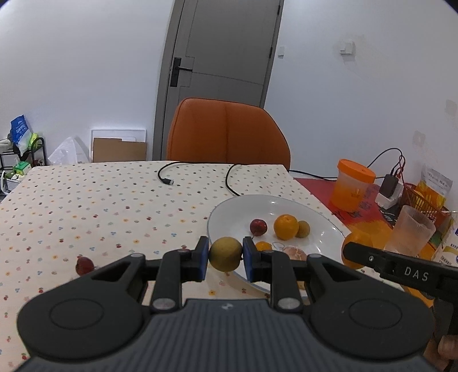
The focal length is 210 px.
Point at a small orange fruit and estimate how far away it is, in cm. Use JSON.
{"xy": [285, 225], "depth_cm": 30.5}
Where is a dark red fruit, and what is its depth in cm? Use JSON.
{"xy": [258, 226], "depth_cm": 30.7}
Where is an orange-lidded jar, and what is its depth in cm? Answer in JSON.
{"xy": [355, 177], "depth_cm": 41.6}
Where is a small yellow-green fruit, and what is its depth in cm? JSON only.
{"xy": [225, 255], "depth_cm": 12.6}
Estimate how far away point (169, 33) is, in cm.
122.6
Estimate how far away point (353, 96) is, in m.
0.867
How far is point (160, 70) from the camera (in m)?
1.355
